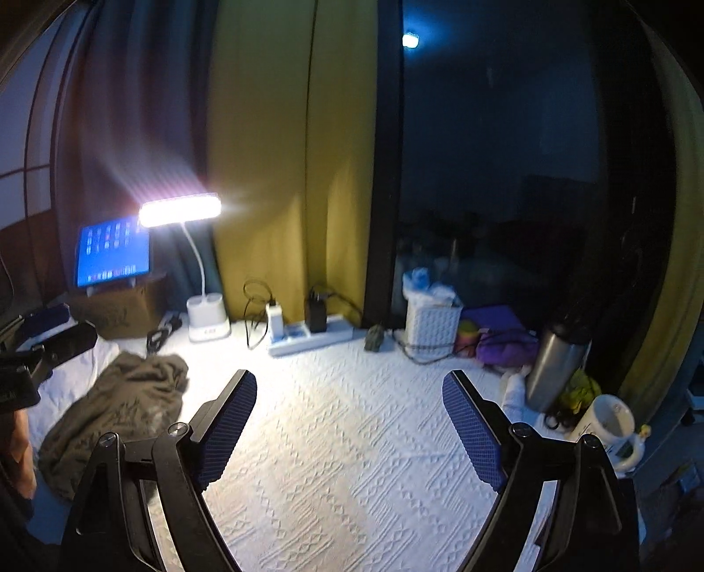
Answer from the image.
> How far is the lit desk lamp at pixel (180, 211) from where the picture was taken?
Roughly 39.1 cm
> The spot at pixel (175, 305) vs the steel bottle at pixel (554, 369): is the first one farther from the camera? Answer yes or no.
Yes
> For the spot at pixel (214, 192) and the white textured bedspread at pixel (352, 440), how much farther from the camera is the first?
Roughly 11.9 cm
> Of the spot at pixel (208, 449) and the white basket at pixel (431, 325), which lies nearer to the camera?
The spot at pixel (208, 449)
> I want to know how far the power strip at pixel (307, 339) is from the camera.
Roughly 54.1 cm
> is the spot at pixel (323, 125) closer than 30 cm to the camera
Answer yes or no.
No
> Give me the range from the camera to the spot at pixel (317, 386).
Roughly 45.3 cm
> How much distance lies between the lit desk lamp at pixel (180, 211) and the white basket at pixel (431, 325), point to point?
Roughly 50.2 cm
